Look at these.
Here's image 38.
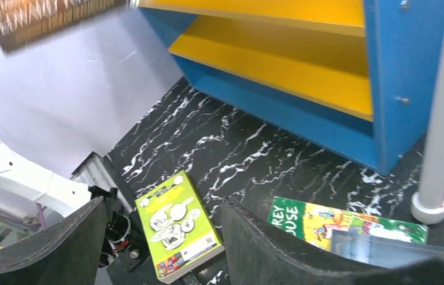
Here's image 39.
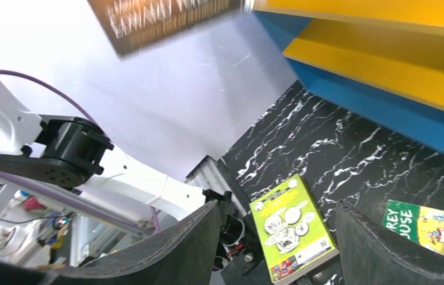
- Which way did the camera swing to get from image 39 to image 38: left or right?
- Right.
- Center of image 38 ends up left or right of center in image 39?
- Right.
